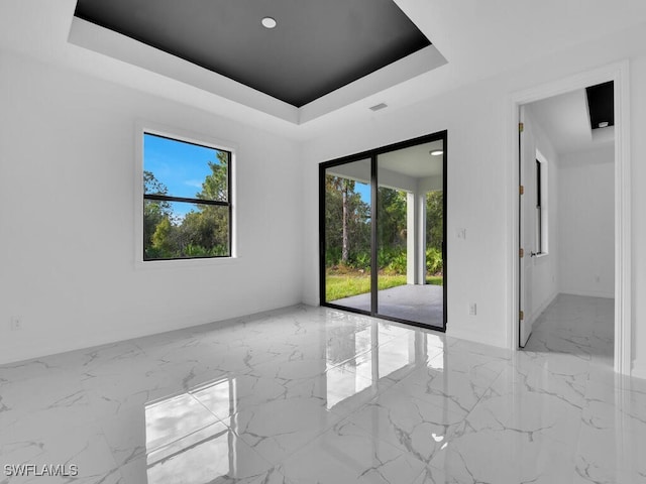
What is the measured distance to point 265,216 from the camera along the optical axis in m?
4.64

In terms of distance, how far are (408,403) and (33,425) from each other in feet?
7.21

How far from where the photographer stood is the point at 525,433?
5.74 feet

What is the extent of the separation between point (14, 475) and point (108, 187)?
253 cm

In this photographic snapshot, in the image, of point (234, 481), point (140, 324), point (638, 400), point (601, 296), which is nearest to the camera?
point (234, 481)

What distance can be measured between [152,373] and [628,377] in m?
3.61

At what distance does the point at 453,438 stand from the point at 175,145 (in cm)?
392

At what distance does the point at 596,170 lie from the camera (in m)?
5.69

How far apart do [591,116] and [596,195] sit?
1861 mm

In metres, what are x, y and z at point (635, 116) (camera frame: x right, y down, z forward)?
(2.34, -0.94, 2.42)

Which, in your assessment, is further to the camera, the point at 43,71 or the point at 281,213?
the point at 281,213

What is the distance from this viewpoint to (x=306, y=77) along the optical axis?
364cm

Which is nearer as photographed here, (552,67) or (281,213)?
(552,67)

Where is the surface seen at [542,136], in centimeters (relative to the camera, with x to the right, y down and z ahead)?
(312, -150, 459)

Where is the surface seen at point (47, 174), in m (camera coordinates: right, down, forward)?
(-2.48, -0.60, 2.91)

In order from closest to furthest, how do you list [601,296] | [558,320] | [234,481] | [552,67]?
1. [234,481]
2. [552,67]
3. [558,320]
4. [601,296]

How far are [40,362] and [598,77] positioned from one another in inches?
203

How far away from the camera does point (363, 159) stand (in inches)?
174

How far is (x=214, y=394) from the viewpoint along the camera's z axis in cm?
219

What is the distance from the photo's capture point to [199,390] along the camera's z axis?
2248 mm

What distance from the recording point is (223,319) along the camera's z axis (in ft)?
13.6

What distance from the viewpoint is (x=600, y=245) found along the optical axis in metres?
5.68

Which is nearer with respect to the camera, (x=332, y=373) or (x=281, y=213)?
(x=332, y=373)
